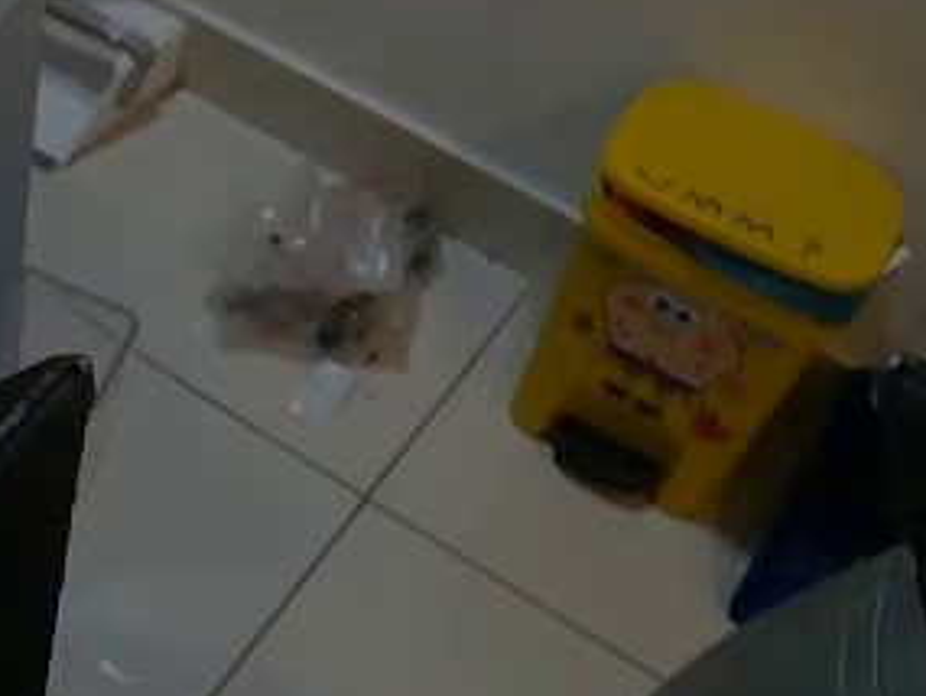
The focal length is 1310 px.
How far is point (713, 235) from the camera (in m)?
0.96
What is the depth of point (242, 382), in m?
1.14
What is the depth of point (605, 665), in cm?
100.5
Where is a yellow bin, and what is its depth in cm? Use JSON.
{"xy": [742, 229], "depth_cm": 95.5}
